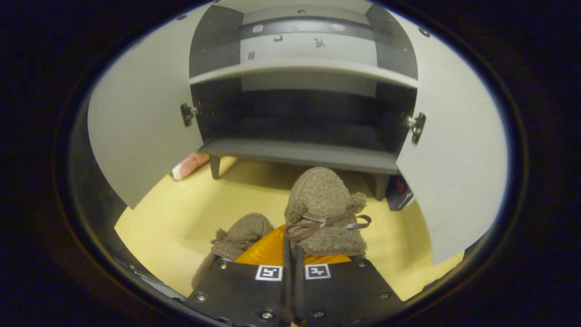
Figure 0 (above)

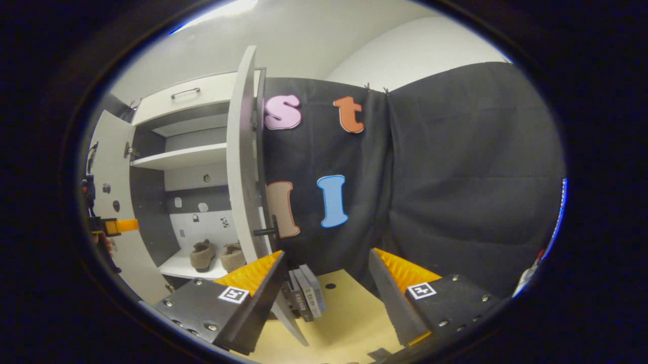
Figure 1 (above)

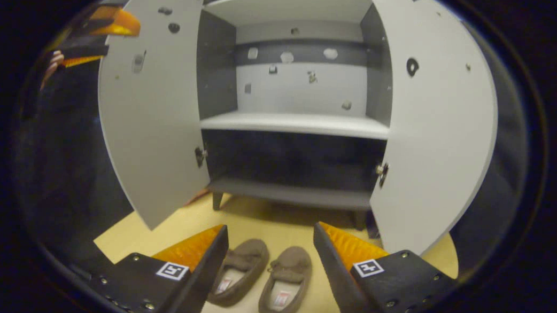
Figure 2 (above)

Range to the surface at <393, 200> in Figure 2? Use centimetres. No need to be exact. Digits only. 26
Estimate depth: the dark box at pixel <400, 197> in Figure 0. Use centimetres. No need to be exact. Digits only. 25
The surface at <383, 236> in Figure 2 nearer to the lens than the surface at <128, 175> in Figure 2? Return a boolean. False
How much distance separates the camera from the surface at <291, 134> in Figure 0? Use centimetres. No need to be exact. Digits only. 37
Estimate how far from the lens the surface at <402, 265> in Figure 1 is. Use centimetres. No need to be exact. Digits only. 10
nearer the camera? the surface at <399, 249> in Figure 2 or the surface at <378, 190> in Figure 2 surface at <399, 249> in Figure 2
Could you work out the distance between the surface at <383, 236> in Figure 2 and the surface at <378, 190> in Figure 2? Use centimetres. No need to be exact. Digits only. 12
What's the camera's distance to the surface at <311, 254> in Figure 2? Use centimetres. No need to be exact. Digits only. 36
